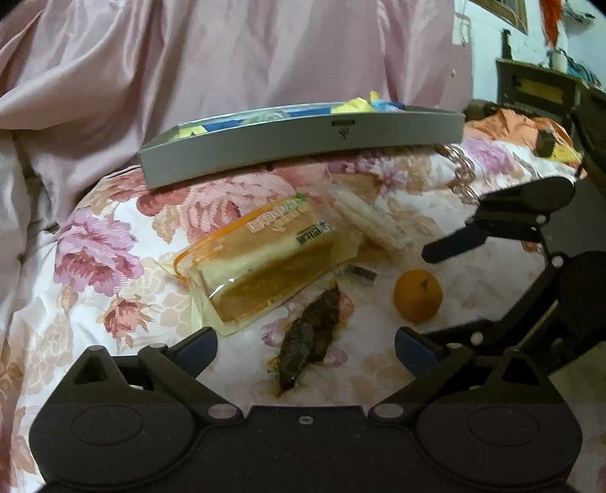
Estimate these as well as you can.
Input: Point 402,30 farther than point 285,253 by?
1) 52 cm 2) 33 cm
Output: 2
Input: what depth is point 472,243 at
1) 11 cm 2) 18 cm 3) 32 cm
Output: 2
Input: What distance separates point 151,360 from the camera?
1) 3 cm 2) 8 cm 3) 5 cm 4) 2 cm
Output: 2
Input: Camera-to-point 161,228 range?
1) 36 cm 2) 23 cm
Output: 2
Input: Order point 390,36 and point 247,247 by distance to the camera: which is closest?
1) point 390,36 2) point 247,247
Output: 2
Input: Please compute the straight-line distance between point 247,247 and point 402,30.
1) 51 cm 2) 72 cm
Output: 2
